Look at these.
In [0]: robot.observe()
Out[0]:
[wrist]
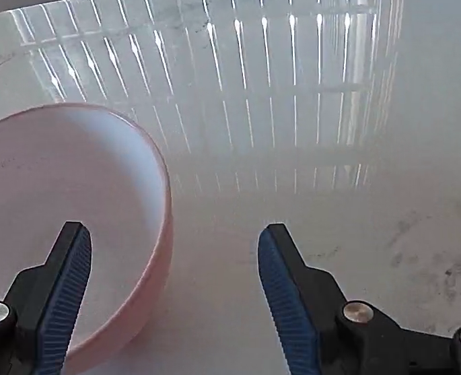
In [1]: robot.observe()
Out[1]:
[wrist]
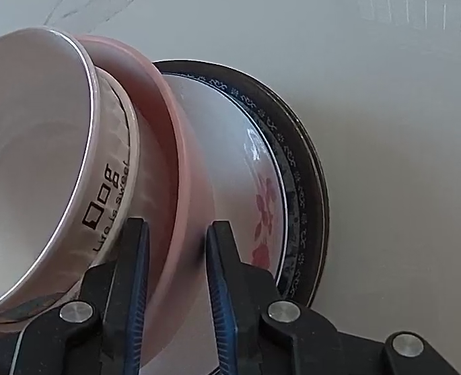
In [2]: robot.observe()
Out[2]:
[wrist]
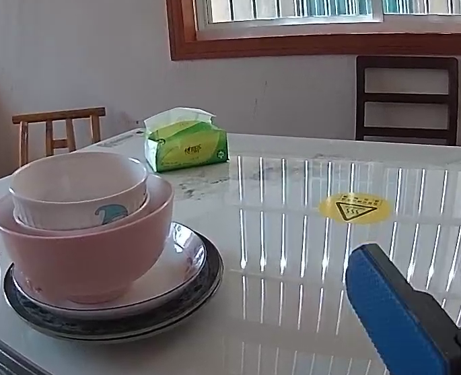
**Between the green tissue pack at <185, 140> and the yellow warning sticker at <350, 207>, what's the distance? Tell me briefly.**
Around 31.2 cm.

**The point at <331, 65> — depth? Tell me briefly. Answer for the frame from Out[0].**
I'd estimate 33.2 cm.

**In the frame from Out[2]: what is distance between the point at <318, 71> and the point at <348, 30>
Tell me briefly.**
Around 17.2 cm, point to point.

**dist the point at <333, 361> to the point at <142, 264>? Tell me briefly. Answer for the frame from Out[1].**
5.0 cm or so.

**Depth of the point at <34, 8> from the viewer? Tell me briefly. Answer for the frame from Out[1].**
Roughly 38.3 cm from the viewpoint.

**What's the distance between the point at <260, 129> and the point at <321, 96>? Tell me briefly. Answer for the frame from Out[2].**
Looks like 26.0 cm.

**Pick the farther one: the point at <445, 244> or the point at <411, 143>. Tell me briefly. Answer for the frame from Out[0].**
The point at <411, 143> is the more distant one.

